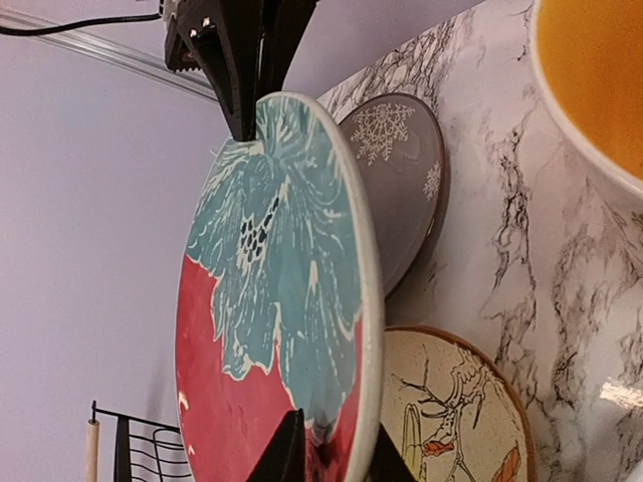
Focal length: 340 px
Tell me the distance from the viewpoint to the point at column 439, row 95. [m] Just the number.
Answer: 0.255
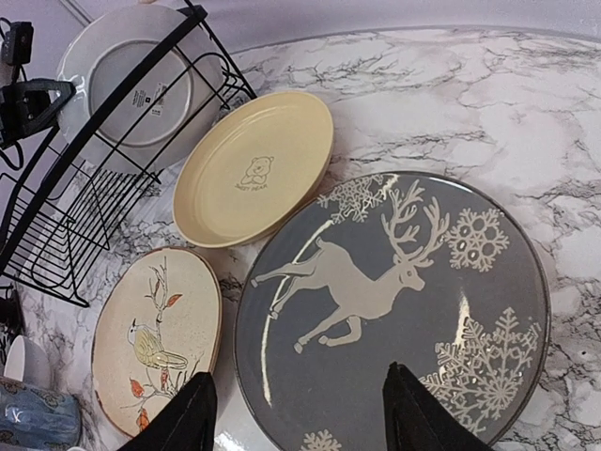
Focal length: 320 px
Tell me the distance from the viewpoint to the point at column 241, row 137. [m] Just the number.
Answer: 0.382
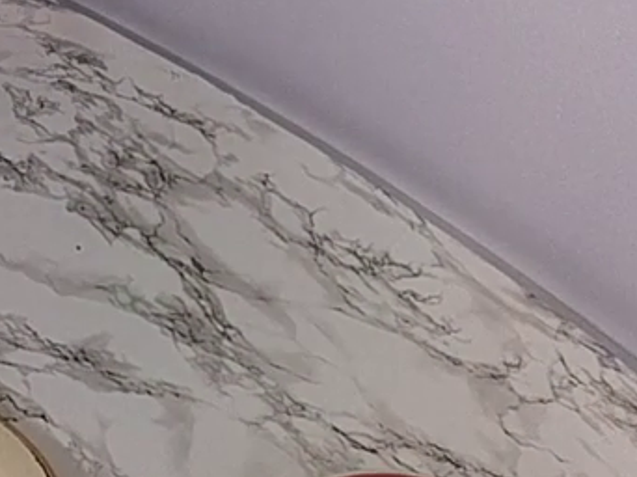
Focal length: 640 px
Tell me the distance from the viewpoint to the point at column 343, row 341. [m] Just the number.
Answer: 0.415
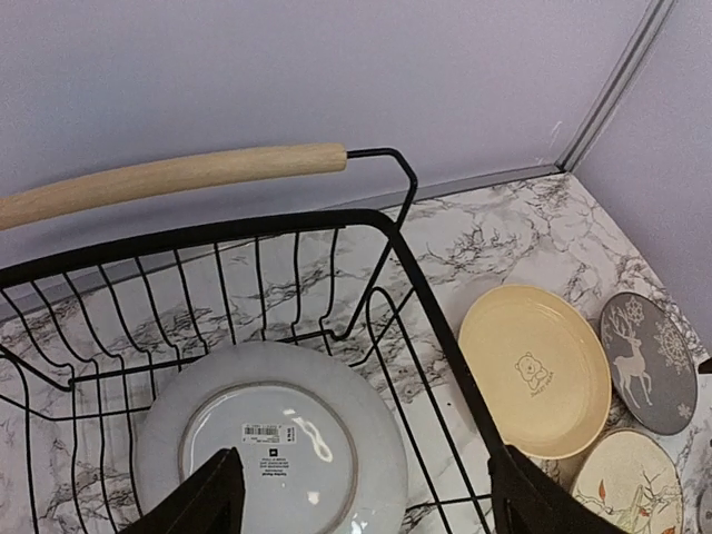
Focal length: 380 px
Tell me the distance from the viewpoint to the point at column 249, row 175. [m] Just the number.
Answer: 0.208
